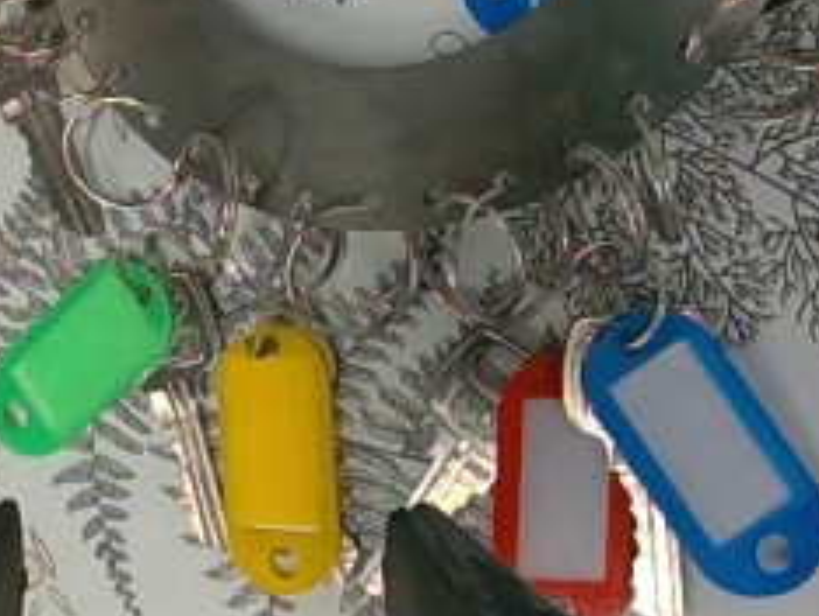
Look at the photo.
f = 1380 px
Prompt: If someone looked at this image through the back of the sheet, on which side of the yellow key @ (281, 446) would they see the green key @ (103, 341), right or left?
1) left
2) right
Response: 2) right

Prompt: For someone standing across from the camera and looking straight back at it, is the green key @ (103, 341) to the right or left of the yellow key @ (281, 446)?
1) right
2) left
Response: 1) right

